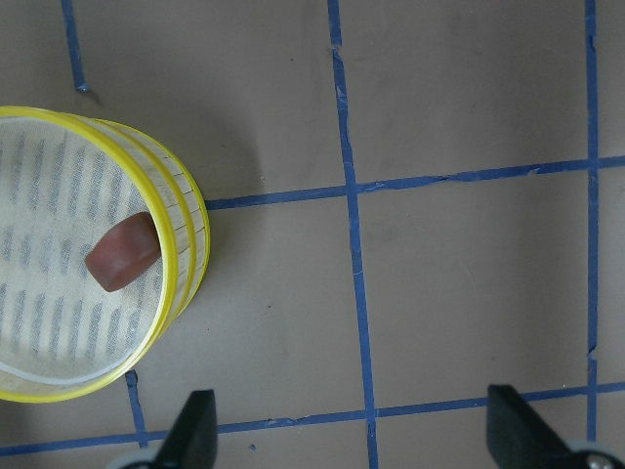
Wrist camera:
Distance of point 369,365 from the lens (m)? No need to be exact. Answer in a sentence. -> The camera is separated from point 369,365 by 0.47 m.
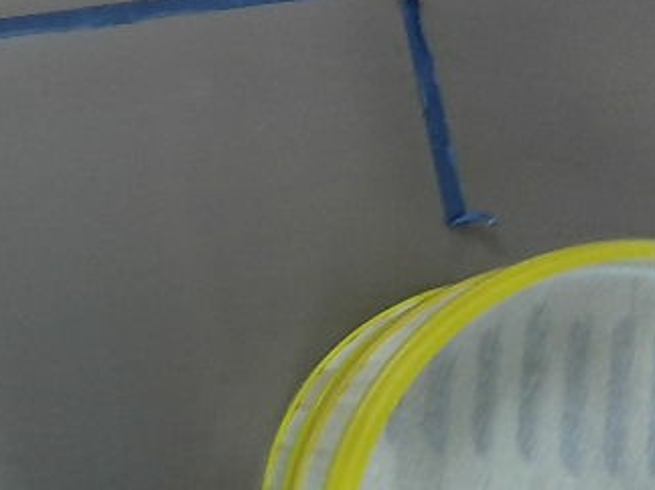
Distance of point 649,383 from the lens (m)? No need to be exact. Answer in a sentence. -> The camera is separated from point 649,383 by 0.34 m.
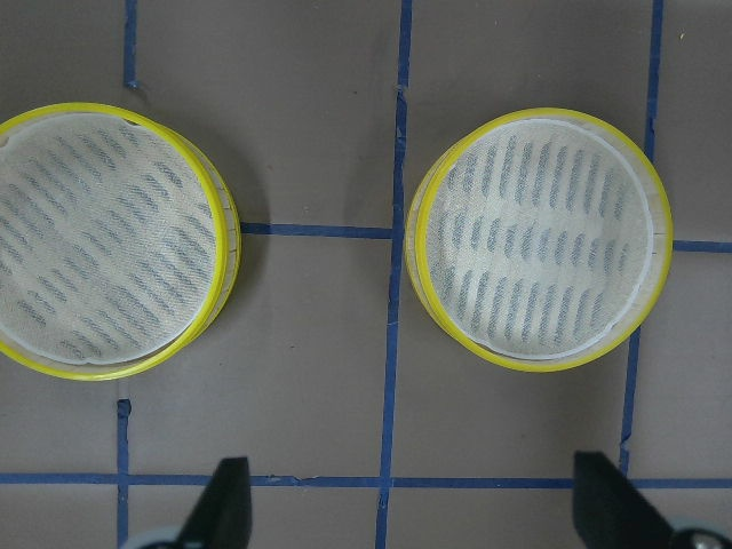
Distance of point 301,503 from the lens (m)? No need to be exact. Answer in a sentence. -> The camera is separated from point 301,503 by 0.51 m.
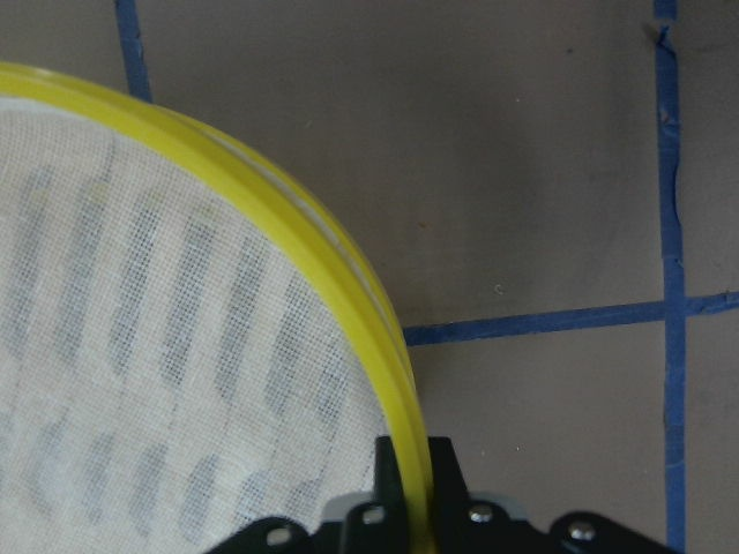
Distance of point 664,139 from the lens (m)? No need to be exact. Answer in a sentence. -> The camera is separated from point 664,139 by 0.25 m.
